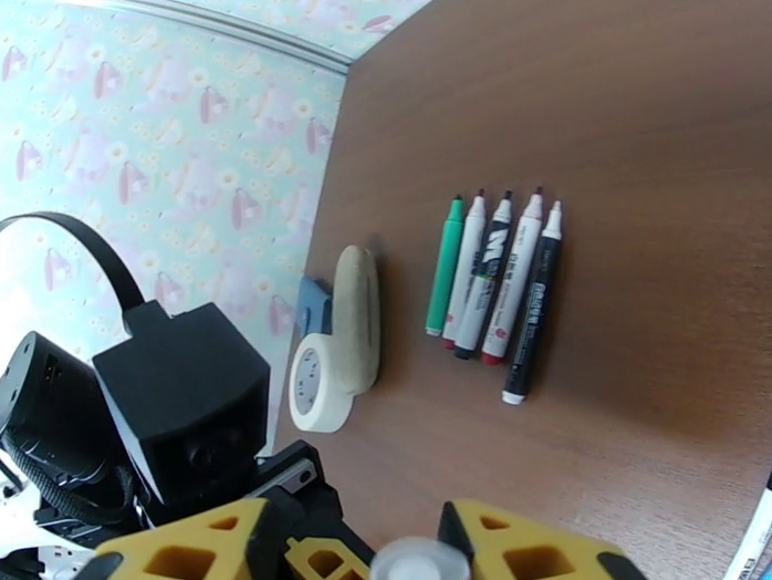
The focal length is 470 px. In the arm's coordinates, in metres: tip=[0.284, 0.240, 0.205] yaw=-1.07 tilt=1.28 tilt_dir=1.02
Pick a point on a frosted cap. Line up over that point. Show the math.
Frosted cap: at (410, 557)
Going straight down, the gripper lands at: (695, 466)
Error right in the picture: about 0.020 m (as if seen from straight overhead; perspective puts the point's pixel left of the landing spot)
Error up in the picture: about -0.009 m
Picture right, in the arm's axes = (cos(yaw), sin(yaw)) = (cos(-1.07), sin(-1.07)) = (0.480, -0.877)
Picture up, in the arm's axes = (-sin(yaw), cos(yaw)) = (0.877, 0.480)
Move = error right * picture right + error up * picture up = 0.020 * (0.480, -0.877) + (-0.009) * (0.877, 0.480) = (0.002, -0.022) m
Target = tip + move = (0.284, 0.240) + (0.002, -0.022) = (0.286, 0.218) m
Length of the move = sqrt(0.002^2 + (-0.022)^2) = 0.022 m
Already lined up (within 0.02 m)? 0.022 >= 0.02, so no
